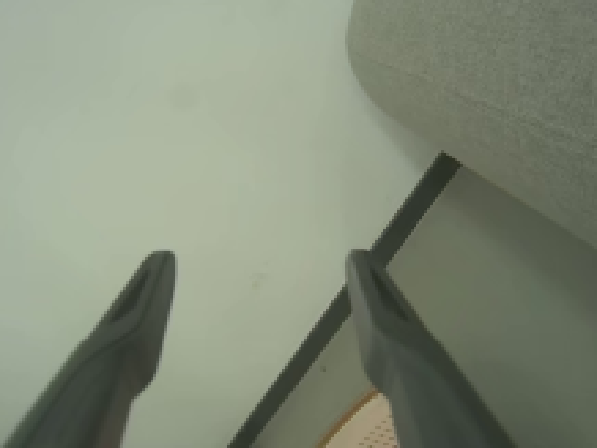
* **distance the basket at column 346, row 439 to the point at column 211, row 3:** 23.0 inches.
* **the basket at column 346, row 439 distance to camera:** 22.1 inches.
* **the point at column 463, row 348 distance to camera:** 23.9 inches.
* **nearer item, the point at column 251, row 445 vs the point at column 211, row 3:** The point at column 211, row 3.
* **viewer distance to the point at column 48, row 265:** 26.1 inches.
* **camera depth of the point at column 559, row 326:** 20.0 inches.
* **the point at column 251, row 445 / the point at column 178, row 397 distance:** 9.7 inches.
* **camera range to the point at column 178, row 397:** 34.3 inches.
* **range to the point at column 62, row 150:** 23.0 inches.
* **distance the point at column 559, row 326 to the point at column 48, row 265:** 28.4 inches.
